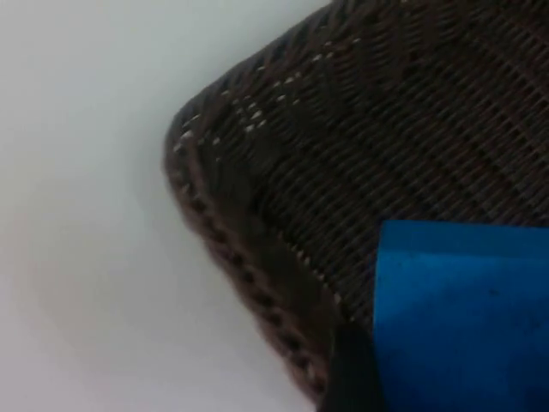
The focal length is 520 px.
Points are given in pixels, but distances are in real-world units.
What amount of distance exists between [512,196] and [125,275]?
0.211 metres

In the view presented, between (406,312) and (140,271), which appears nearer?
(406,312)

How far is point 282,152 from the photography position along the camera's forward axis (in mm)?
282

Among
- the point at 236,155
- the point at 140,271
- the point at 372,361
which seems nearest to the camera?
the point at 372,361

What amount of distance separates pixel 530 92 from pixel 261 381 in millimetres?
216

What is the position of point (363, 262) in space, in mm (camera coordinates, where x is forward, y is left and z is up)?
(271, -44, -24)

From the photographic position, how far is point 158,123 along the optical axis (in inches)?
11.98

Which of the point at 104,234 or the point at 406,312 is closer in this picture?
the point at 406,312

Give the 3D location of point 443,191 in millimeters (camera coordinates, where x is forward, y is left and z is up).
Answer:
(281, -88, 13)

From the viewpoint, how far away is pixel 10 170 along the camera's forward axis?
297 mm

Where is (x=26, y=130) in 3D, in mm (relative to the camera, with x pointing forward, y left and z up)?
(302, 143, 48)

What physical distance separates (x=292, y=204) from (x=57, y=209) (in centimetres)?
13.0

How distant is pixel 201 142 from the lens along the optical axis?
0.234 m

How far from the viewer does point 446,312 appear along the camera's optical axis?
0.336 ft

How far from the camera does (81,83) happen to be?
1.014 feet

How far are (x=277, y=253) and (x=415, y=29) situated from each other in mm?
138

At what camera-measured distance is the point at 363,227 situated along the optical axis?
0.904 ft

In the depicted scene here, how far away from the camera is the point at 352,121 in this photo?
292 mm

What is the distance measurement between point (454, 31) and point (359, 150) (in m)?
0.090

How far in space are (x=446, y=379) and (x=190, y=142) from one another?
0.520 ft

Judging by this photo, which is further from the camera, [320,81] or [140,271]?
[140,271]

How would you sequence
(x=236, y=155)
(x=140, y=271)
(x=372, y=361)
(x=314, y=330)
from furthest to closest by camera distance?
(x=140, y=271), (x=236, y=155), (x=314, y=330), (x=372, y=361)

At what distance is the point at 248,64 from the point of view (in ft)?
0.780
